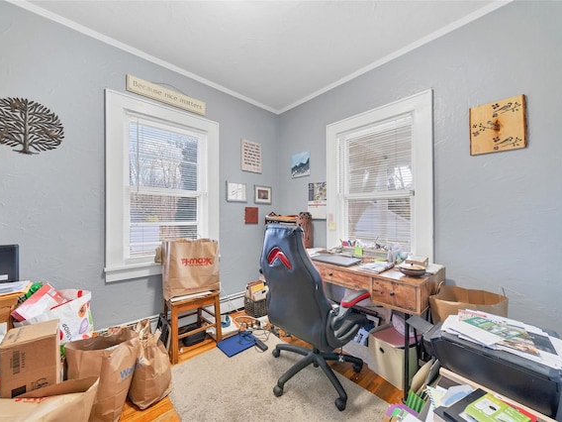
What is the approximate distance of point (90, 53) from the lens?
6.18 feet

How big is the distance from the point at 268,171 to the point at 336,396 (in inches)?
98.9

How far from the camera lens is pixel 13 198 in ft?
5.20

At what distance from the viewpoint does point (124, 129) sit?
2061 mm

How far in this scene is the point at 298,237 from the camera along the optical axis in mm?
1381

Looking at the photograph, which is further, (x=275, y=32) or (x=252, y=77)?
(x=252, y=77)

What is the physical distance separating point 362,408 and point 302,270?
0.96m

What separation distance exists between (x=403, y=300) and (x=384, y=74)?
2060 millimetres

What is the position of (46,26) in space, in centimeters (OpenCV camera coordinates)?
(-180, -141, 170)

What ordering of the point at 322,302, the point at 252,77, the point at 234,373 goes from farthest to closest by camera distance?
the point at 252,77 → the point at 234,373 → the point at 322,302

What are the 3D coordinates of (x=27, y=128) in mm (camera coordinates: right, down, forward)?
(-1852, -603, 1623)

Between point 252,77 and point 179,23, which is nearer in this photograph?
point 179,23

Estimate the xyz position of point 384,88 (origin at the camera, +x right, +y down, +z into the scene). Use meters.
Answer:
(1.01, -1.20, 2.21)

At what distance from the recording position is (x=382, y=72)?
7.28 feet

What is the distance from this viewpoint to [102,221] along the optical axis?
194cm

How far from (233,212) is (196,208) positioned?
1.44 ft

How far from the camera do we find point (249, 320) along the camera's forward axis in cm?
255

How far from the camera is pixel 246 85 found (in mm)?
2655

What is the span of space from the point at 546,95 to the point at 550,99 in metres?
0.04

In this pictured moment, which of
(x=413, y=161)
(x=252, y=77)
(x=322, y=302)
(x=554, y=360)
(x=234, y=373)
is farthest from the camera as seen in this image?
(x=252, y=77)

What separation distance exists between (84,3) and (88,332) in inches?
92.5

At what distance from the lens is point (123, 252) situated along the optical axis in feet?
6.63

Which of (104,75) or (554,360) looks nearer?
(554,360)
